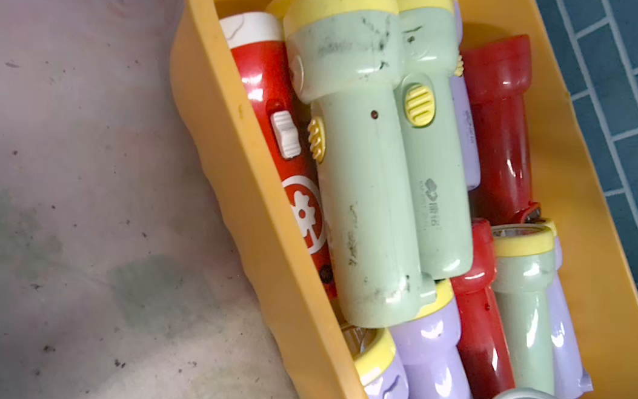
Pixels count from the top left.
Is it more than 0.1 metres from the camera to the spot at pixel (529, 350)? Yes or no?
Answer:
Yes.
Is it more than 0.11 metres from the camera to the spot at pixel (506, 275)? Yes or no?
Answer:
Yes.
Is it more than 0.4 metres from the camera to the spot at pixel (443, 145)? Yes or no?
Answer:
No.
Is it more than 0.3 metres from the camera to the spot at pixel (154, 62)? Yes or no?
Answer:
No.
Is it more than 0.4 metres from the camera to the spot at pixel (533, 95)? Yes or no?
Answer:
No.
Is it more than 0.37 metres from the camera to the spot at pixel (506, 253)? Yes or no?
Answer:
No.
